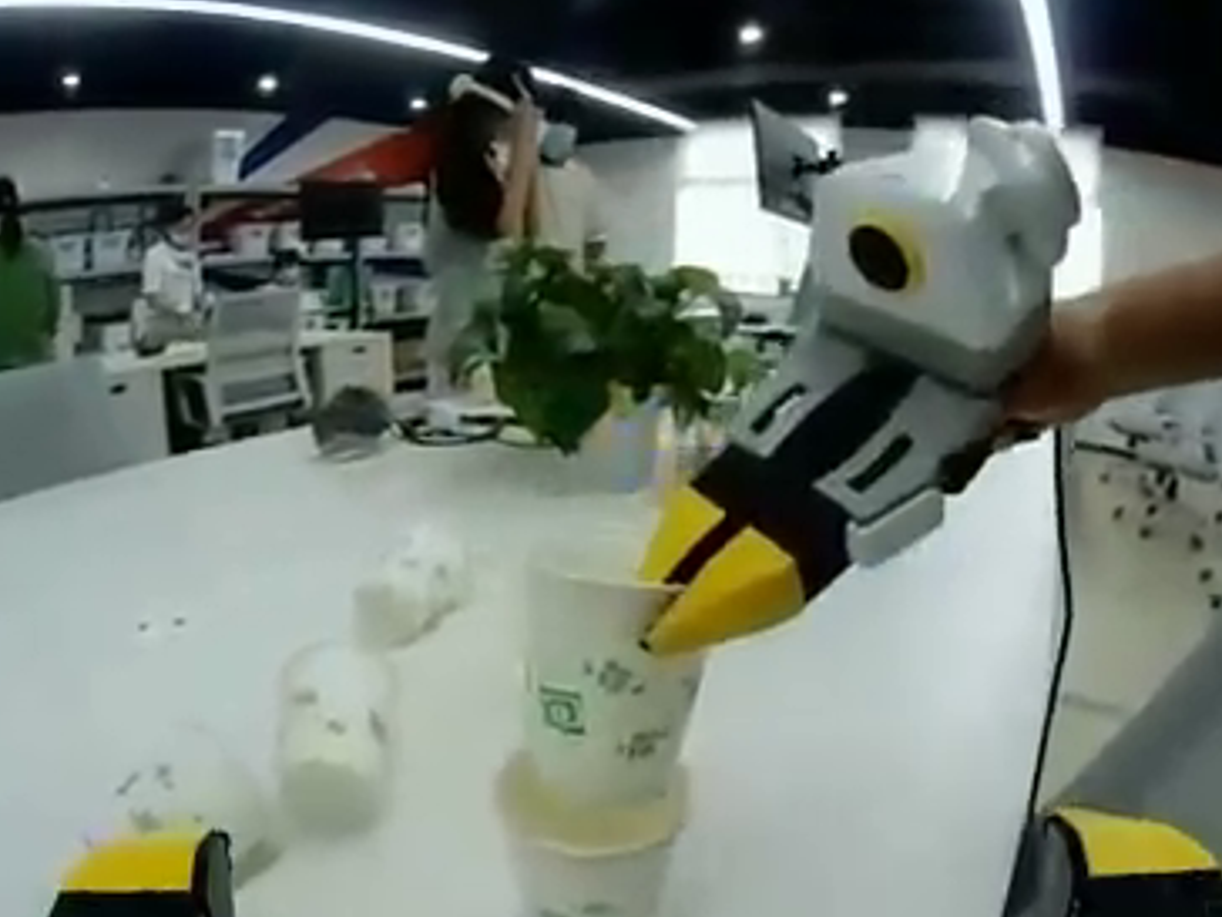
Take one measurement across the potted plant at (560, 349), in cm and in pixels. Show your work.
True size ≈ 33.5 cm
Edges: (464, 336), (726, 374)
Size in pixels = √((726 - 464)² + (374 - 336)²) = 265 px
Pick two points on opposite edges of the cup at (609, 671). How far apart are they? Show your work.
True size ≈ 5.8 cm
Edges: (525, 671), (699, 671)
Size in pixels = 699 - 525 = 174 px
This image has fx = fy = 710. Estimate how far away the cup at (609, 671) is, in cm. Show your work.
Distance = focal length × true size / size in pixels = 710 × 5.8 / 174 = 23.7 cm
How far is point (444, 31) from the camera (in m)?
3.967
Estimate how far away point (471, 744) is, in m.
0.404
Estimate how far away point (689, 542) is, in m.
0.221
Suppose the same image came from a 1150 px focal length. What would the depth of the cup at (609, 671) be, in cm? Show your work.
Distance = focal length × true size / size in pixels = 1150 × 5.8 / 174 = 38.3 cm
